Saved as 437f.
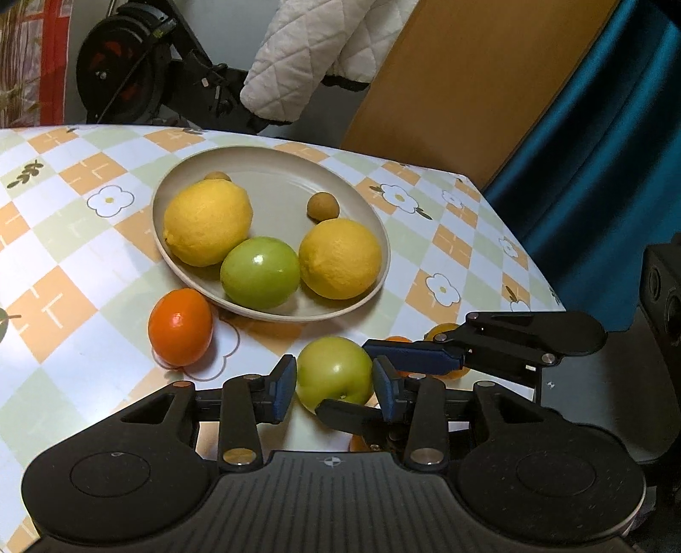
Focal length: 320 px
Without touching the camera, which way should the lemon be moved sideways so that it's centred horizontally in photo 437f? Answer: Right
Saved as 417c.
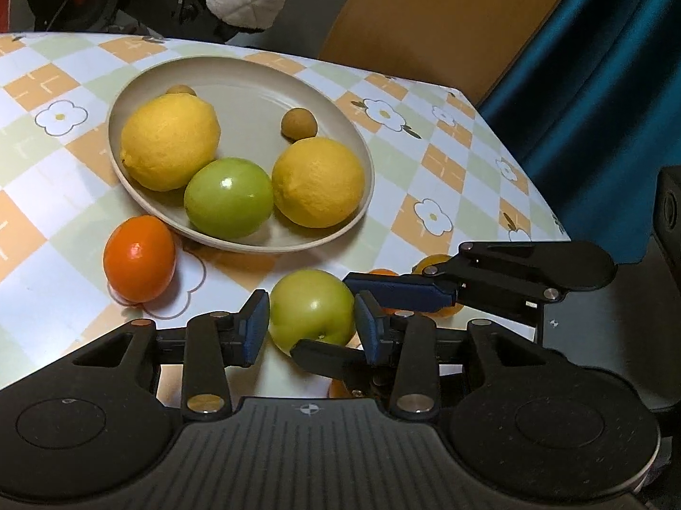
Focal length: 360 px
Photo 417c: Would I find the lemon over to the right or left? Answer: Left
